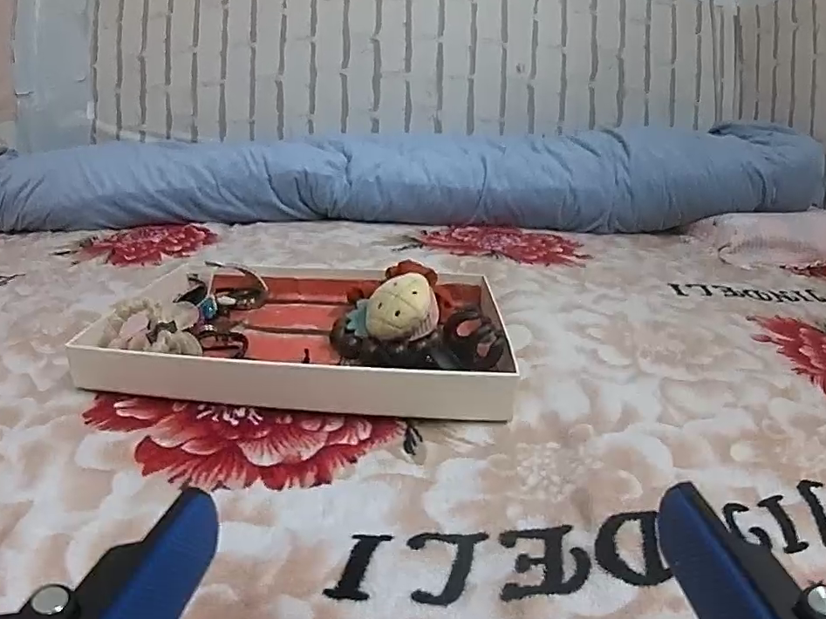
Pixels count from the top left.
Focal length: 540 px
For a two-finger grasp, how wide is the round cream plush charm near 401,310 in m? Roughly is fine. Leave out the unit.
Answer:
0.05
